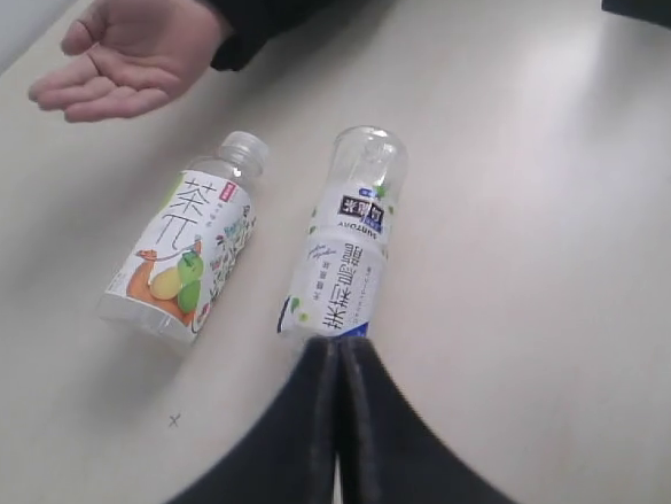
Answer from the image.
- The point at [282, 455] — depth?
1. 0.075 meters 2. 0.140 meters 3. 0.040 meters
- 1
- Give me the depth of the point at [38, 40].
1. 0.414 meters 2. 0.270 meters 3. 0.177 meters 4. 0.633 meters
- 4
- Under 0.17 meters from the camera, the point at [314, 370]?
1. Yes 2. No
- 1
